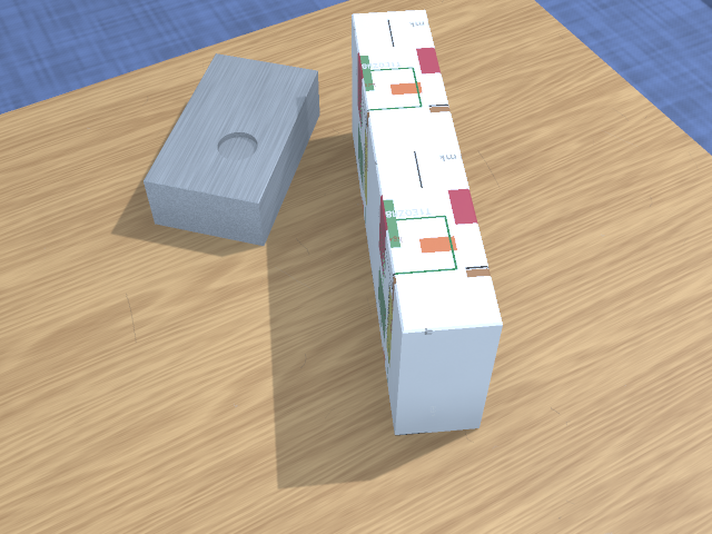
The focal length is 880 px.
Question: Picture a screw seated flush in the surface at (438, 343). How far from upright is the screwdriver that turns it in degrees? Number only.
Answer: 90

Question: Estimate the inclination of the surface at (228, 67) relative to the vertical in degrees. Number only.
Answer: 90

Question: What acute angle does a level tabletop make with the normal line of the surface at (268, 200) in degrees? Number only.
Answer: 0

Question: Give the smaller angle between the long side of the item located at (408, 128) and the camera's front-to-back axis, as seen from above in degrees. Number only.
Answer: 6

